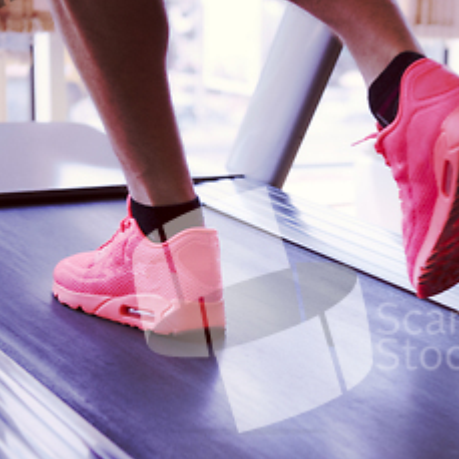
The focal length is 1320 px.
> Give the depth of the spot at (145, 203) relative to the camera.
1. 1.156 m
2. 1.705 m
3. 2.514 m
2
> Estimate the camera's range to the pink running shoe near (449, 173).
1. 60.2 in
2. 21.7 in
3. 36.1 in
1
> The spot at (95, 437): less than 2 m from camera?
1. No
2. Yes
2
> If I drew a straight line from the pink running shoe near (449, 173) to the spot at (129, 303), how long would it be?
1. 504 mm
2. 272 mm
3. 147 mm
1
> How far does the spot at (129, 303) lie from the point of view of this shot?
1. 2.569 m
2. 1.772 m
2
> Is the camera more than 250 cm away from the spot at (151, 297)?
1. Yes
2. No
2
